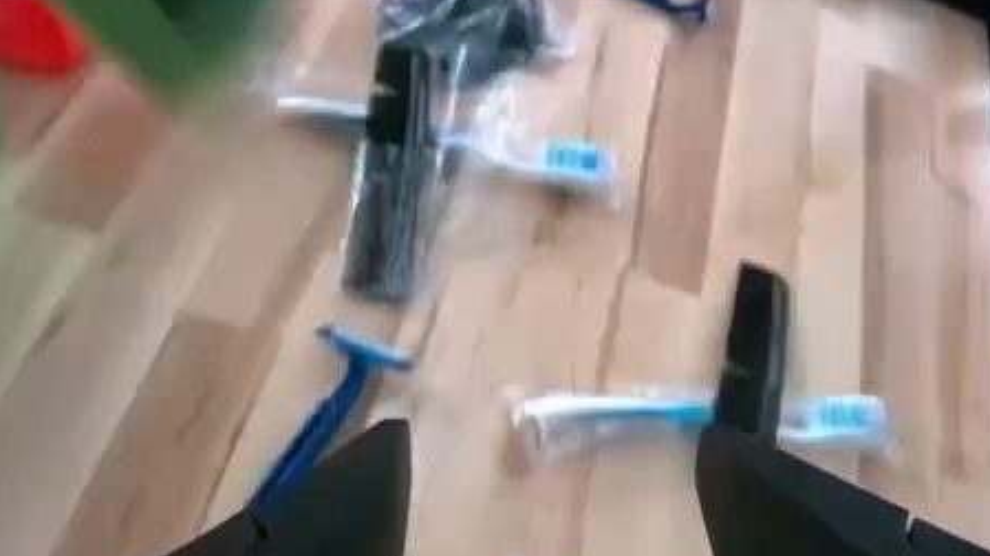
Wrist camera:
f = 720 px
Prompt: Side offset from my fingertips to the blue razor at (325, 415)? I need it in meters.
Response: 0.078 meters to the left, approximately.

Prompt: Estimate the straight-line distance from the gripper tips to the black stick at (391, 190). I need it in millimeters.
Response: I'd put it at 234 millimeters.

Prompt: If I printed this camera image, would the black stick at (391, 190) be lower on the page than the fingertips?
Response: No.

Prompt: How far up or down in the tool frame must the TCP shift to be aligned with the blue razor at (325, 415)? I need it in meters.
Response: It's 0.069 meters down in the gripper's frame.

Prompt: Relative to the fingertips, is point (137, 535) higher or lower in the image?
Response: Point (137, 535) is lower in the image.

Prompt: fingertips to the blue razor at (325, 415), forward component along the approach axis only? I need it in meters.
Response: Something like 0.160 meters.

